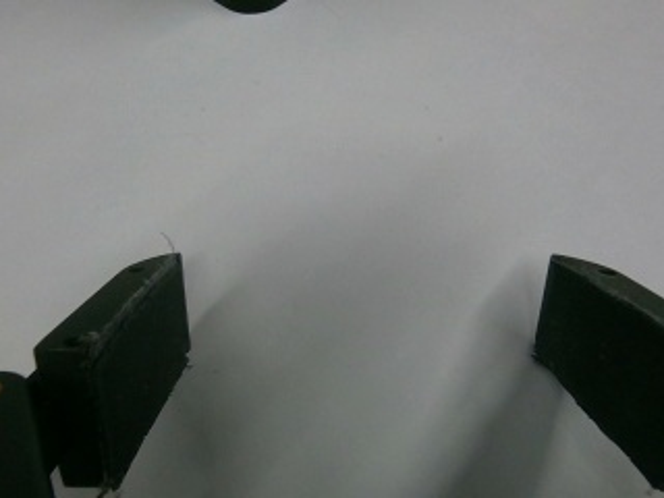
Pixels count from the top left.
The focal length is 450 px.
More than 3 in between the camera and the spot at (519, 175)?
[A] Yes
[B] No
A
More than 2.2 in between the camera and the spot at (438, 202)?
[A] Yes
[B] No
A
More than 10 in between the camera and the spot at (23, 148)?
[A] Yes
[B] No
B
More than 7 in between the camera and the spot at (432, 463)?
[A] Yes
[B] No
B
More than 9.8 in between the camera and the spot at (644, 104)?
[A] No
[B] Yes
A
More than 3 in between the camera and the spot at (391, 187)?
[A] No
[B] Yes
B
